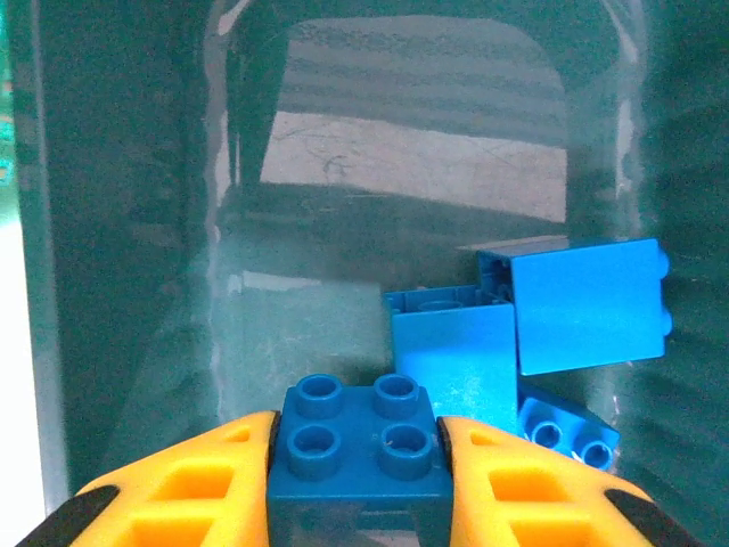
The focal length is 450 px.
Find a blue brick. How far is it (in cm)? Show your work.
Position in the image: (588, 304)
Edge pixels: (570, 244), (586, 366)
Size in the image = sqrt((586 - 570)**2 + (366 - 244)**2) = 123 px
Actual size ~ 3.2 cm
Depth = focal length * actual size / size in the image = 450 * 3.2 / 123 = 11.7 cm
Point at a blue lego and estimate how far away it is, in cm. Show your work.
Position in the image: (360, 464)
Edge pixels: (272, 460), (445, 459)
Size in the image = sqrt((445 - 272)**2 + (460 - 459)**2) = 173 px
Actual size ~ 2.9 cm
Depth = focal length * actual size / size in the image = 450 * 2.9 / 173 = 7.5 cm
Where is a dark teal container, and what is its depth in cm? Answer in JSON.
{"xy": [244, 168], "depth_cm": 14.0}
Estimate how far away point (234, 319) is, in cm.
14.6
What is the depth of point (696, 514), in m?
0.116
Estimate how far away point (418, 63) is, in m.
0.138
